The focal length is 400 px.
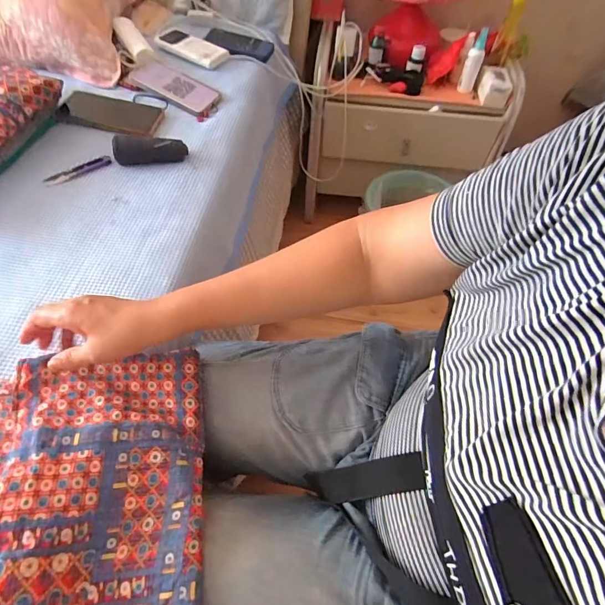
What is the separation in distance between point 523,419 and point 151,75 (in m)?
0.828

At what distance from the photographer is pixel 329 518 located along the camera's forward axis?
1.304 feet

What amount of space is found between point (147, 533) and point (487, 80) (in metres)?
1.100

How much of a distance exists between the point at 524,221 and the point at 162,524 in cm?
38.3

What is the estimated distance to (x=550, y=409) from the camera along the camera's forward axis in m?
0.231

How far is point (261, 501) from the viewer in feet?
1.366

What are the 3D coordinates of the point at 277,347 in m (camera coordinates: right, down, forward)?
(-0.031, 0.055, 0.480)

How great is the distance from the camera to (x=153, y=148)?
2.040 feet

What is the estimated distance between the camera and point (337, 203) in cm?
123.7

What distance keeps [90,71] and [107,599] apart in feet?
2.760

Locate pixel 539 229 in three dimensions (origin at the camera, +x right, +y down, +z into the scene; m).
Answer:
(0.153, -0.047, 0.256)

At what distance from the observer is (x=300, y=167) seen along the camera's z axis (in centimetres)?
114.8

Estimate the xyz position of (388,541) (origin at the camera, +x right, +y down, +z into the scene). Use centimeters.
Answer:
(7.6, 20.9, 34.8)

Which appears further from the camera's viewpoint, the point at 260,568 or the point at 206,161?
the point at 206,161

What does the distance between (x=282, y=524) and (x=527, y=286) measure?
306 millimetres

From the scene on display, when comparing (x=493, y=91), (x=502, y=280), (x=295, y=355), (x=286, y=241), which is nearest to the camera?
(x=502, y=280)

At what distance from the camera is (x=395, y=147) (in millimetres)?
1061

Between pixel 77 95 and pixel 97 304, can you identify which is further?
pixel 77 95

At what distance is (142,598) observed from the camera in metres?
0.323

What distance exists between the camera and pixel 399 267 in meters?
0.381

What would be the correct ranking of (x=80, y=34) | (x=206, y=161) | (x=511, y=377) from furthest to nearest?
(x=80, y=34) → (x=206, y=161) → (x=511, y=377)

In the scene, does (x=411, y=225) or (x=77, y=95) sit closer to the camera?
(x=411, y=225)

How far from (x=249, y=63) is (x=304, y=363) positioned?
2.264 ft
